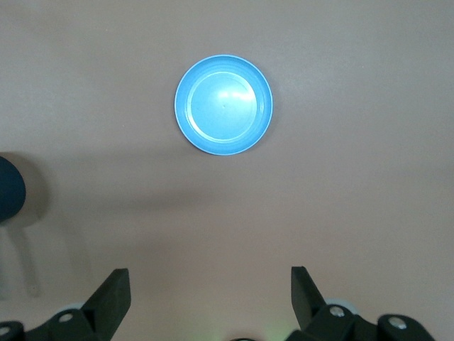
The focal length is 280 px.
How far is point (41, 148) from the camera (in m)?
0.588
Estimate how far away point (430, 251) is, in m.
0.646
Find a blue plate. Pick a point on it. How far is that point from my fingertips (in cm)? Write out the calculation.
Where the fingertips would meet: pixel (210, 271), depth ≈ 16.4 cm
Blue plate: pixel (223, 97), depth ≈ 56.4 cm
Ahead = object depth - fingertip depth = 56.4 - 16.4 = 40.0 cm
Right of the fingertips ≈ -0.1 cm
Down from the fingertips ≈ -21.1 cm
Distance = sqrt(ahead^2 + right^2 + down^2) = sqrt(40.0^2 + (-0.1)^2 + (-21.1)^2) = 45.2 cm
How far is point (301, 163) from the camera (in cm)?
59.8
